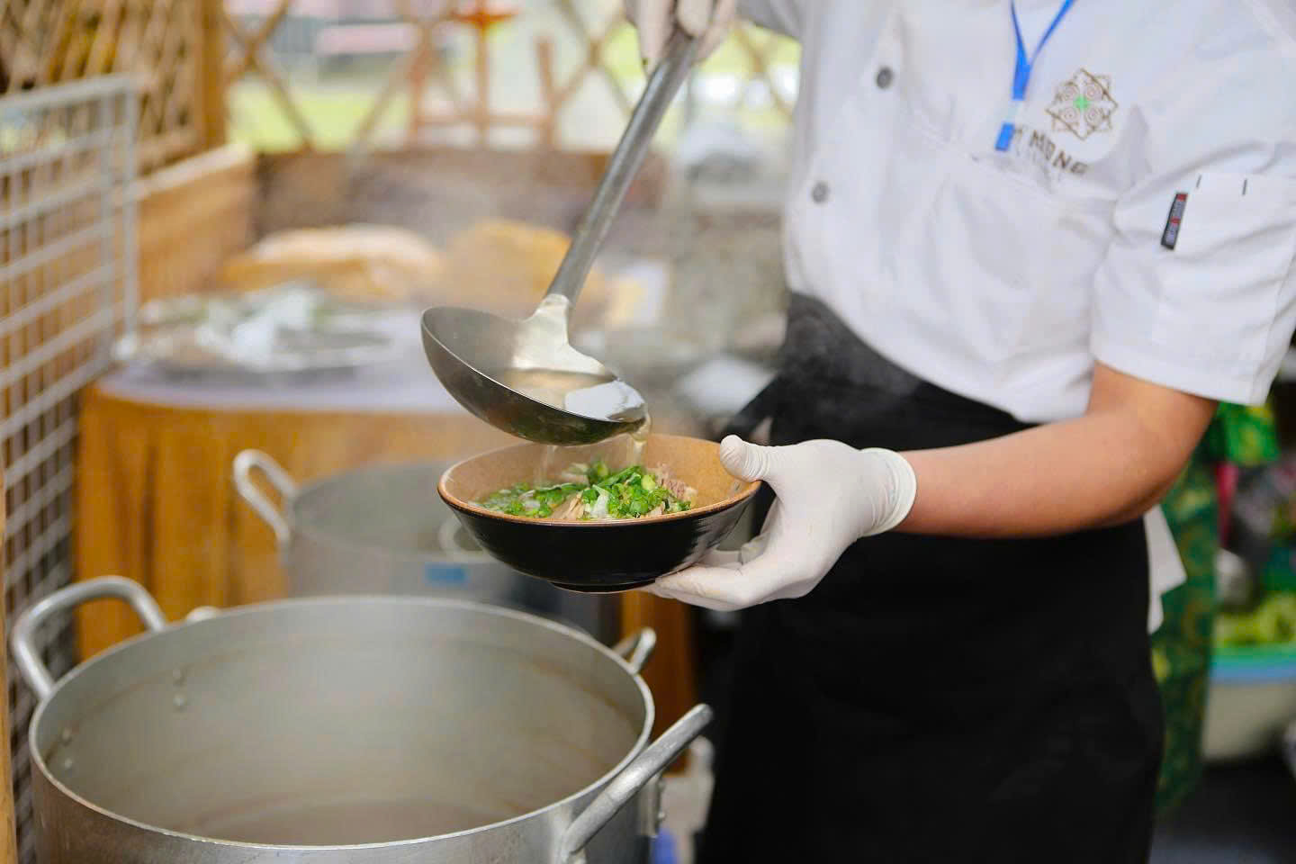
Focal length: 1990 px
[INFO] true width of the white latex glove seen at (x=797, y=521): 95 millimeters
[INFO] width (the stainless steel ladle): 143 millimeters
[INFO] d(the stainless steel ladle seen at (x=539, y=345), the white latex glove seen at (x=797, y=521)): 206 millimeters
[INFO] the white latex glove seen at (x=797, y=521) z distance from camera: 1147 millimeters
